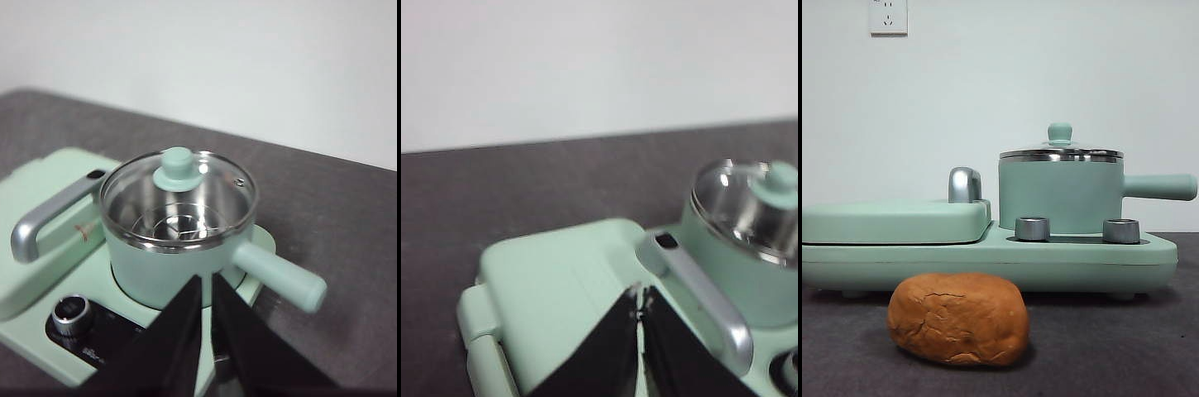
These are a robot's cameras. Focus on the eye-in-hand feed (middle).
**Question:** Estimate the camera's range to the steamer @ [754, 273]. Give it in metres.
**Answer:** 0.387

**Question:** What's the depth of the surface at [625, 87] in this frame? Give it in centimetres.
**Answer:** 78.8

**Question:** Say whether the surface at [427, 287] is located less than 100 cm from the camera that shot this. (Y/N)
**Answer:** Y

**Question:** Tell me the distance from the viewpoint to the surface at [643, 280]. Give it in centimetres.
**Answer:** 41.6

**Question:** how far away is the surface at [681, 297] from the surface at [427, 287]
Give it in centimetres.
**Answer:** 26.4

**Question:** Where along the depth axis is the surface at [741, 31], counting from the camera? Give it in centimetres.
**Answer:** 82.4

